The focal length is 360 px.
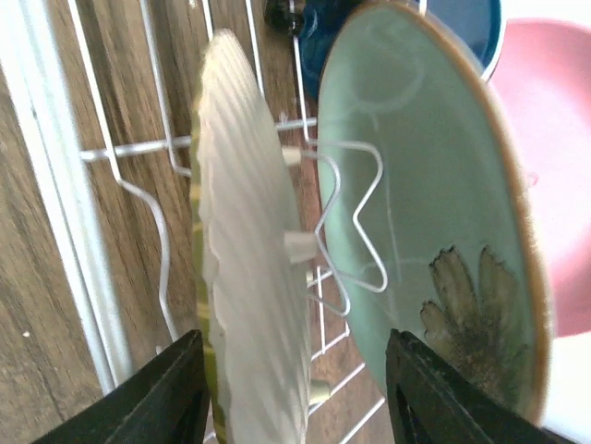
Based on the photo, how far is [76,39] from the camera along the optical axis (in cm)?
15.3

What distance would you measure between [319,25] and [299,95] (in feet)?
0.166

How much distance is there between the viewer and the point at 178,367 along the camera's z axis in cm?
7.2

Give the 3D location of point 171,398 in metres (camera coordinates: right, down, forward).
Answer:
(-0.023, 0.033, 0.067)

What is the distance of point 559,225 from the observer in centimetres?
21.9

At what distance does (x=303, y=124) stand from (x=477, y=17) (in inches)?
4.68

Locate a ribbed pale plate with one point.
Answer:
[250, 251]

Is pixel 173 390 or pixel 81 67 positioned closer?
pixel 173 390

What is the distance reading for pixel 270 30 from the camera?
221 millimetres

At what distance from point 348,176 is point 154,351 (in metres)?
0.147

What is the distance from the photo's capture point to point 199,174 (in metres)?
0.079

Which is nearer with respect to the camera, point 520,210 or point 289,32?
point 520,210

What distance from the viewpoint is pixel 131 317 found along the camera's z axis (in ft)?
0.621

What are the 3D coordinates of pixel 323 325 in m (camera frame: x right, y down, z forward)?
(0.026, 0.088, 0.308)

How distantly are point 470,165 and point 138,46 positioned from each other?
0.159 meters

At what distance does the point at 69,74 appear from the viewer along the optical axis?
15.3 centimetres

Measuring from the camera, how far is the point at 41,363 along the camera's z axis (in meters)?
0.164

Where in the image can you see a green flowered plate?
(416, 213)
